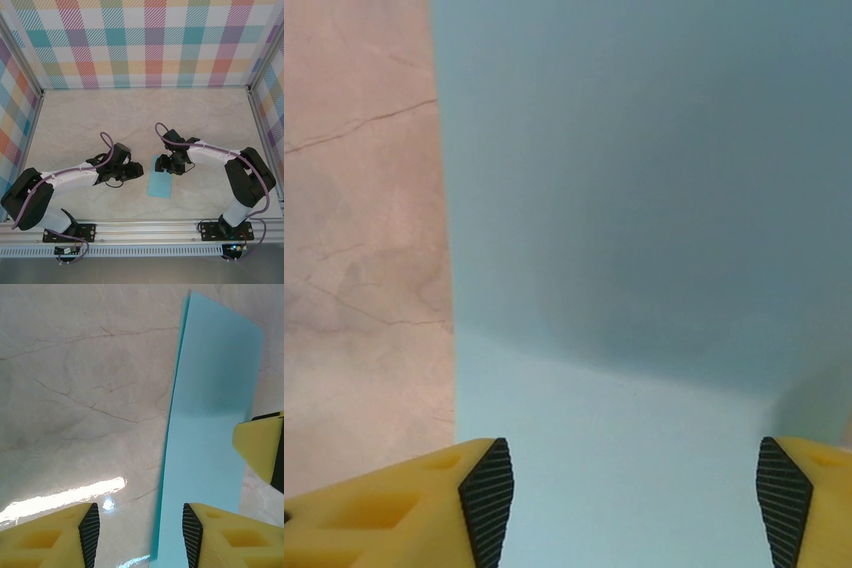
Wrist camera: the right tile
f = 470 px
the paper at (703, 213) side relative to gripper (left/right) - right
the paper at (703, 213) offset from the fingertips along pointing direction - 0.7 in
